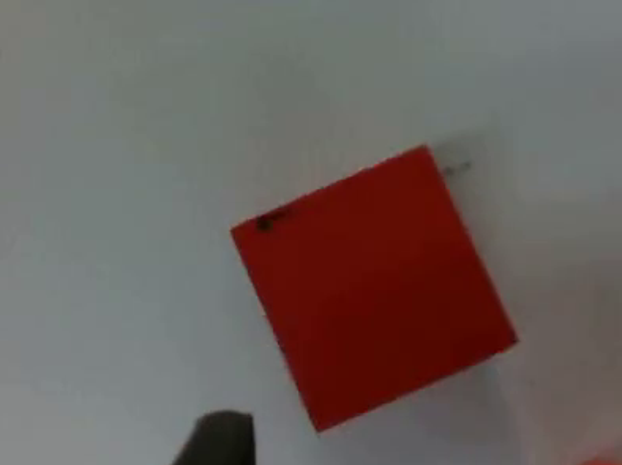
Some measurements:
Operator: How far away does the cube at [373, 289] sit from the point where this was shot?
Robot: about 213 mm
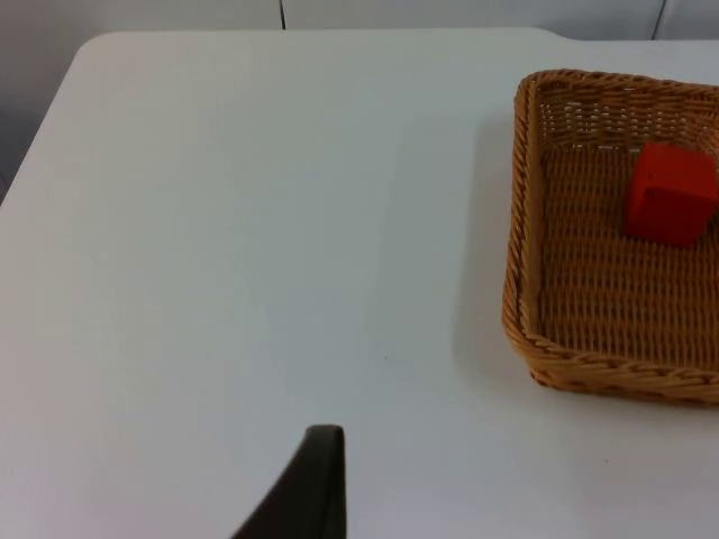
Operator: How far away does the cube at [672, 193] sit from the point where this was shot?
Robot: about 483 mm
